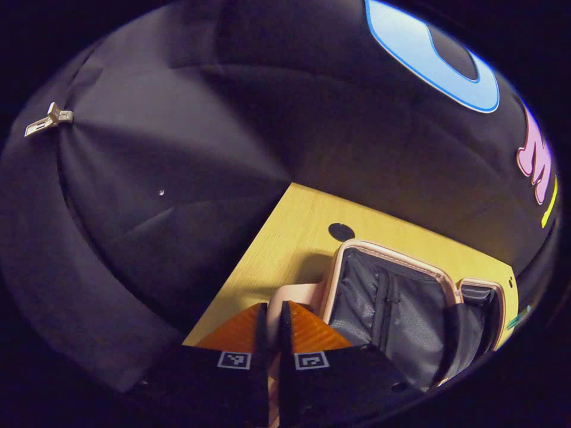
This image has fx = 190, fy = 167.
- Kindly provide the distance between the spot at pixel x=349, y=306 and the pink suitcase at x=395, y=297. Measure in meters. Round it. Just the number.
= 0.06
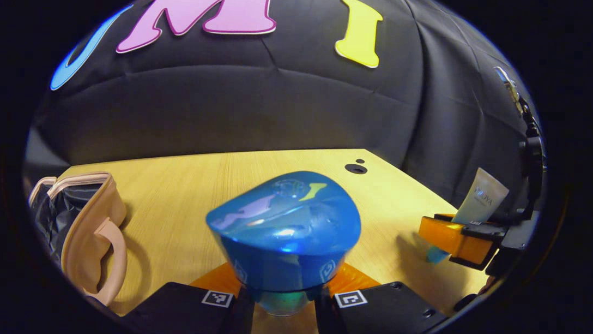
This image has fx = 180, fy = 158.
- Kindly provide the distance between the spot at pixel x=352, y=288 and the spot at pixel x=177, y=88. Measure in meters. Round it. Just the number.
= 0.41
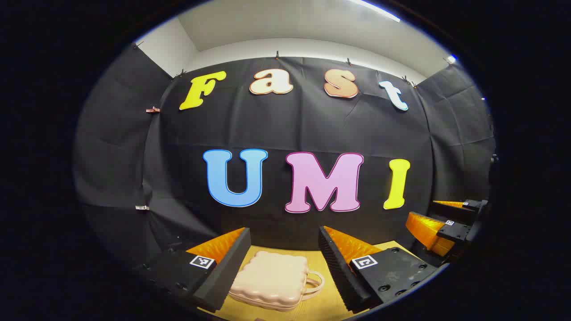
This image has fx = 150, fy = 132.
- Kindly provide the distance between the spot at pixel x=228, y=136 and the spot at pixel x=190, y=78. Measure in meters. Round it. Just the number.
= 0.62
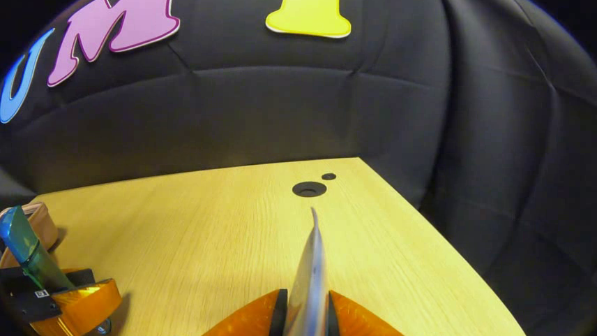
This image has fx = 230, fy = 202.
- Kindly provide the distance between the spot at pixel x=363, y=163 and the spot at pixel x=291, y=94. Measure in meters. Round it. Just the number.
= 0.23
